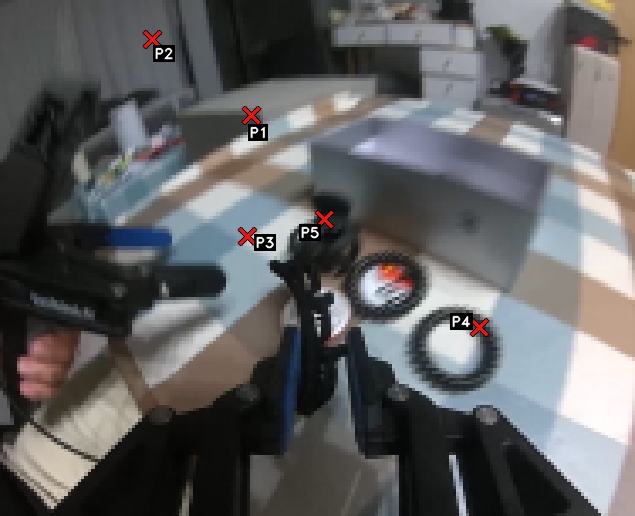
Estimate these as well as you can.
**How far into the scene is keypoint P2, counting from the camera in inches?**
83.7

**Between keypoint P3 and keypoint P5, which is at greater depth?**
keypoint P3

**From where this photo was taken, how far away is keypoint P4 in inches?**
5.7

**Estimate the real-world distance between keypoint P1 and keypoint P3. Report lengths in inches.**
12.7

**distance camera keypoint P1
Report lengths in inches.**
18.2

